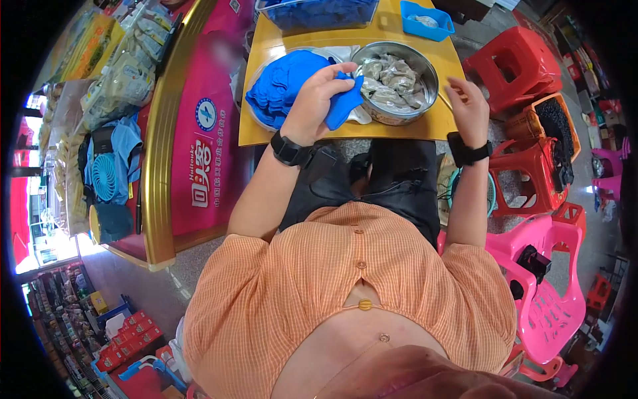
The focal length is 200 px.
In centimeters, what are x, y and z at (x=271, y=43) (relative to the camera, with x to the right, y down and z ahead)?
(-14.5, -45.1, 42.1)

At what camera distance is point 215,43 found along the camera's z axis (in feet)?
1.230

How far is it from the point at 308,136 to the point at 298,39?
37.7 centimetres

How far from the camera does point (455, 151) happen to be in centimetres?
32.8

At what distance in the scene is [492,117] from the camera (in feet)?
2.467

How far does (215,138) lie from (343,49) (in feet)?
1.330

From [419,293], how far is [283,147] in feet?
0.842

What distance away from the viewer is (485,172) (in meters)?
0.283

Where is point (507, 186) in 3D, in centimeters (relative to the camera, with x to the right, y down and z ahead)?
(101.3, -10.4, 77.5)

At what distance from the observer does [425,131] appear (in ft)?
1.330

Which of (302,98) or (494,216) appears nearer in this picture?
(302,98)

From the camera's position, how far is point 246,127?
448 millimetres

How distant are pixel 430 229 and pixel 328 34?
0.560m

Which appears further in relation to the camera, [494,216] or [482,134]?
[494,216]

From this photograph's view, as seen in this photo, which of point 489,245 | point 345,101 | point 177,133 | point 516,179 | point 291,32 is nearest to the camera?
point 345,101

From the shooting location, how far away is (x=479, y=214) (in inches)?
11.89

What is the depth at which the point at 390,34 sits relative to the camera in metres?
0.385

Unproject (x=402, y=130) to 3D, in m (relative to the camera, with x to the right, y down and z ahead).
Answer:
(0.176, -0.167, 0.410)

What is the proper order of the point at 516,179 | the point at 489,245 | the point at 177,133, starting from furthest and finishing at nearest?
the point at 516,179 → the point at 489,245 → the point at 177,133

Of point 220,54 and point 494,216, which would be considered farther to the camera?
point 494,216

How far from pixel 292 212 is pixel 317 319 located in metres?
0.307

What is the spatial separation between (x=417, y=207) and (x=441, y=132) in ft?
0.619

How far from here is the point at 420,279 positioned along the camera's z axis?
0.221 m
